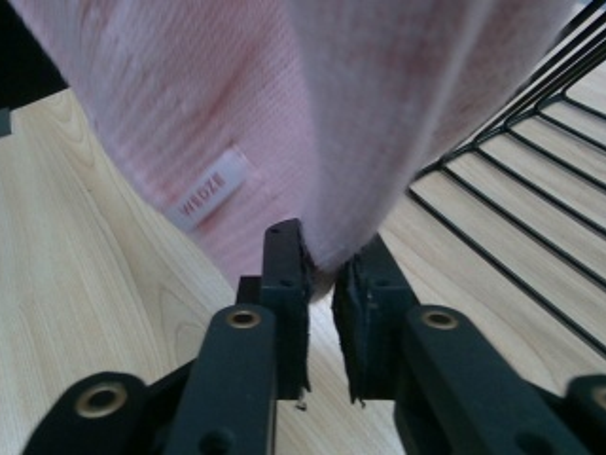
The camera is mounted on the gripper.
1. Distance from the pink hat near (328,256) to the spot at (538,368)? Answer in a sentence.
They're about 158 millimeters apart.
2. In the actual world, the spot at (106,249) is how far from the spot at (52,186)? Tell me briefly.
Roughly 92 millimeters.
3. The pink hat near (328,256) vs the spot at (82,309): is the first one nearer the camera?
yes
